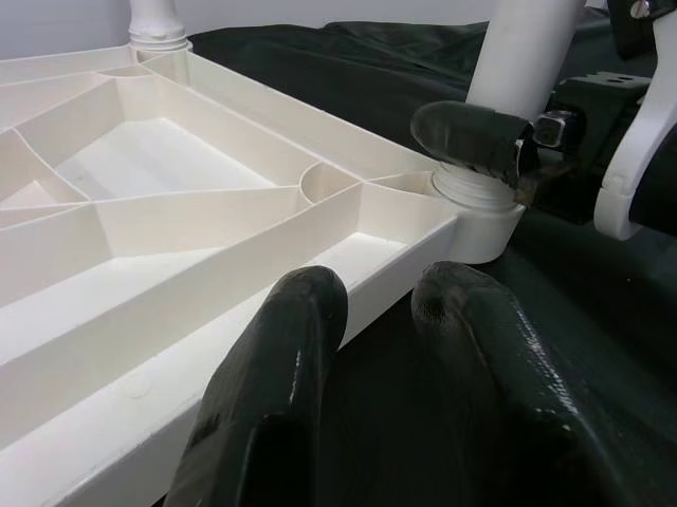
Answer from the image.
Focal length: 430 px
Input: Which sits closer to the camera, the surface at (180, 50) or the surface at (49, 111), in this frame?
Output: surface at (49, 111)
Input: How distant is the surface at (71, 114) from the surface at (304, 171)? In centimetres, please. Digits only.
Output: 17.5
Input: Which one's nearer, the surface at (304, 171) or the surface at (71, 114)?
Output: surface at (304, 171)
Input: From this vantage point, how far off is the surface at (76, 88)? In centimetres, please. Digits only.
Output: 30.8
